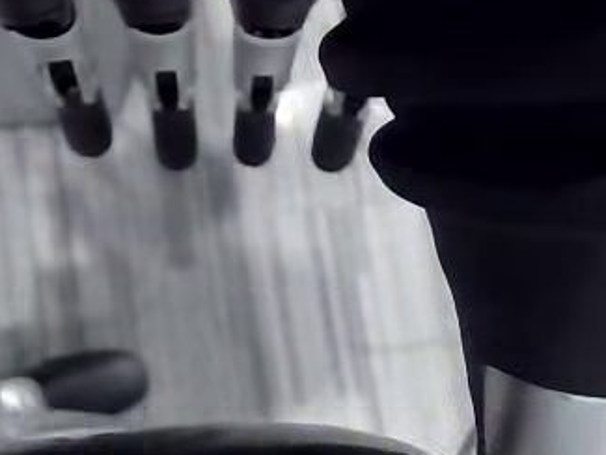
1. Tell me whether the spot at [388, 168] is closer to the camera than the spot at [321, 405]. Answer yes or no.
yes
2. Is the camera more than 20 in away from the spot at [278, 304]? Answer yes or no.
yes
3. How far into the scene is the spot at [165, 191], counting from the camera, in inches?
~25.1 in
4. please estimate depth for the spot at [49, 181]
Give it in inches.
~23.5 in
